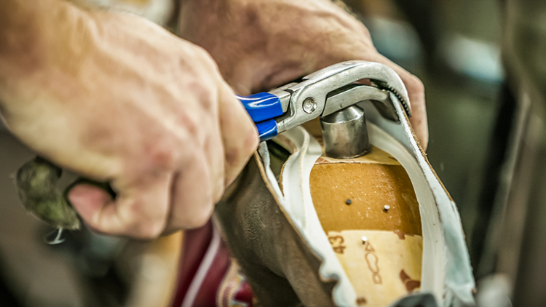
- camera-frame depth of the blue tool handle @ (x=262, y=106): 229 mm
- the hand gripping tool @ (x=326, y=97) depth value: 250 mm
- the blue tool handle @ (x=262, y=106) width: 16 mm
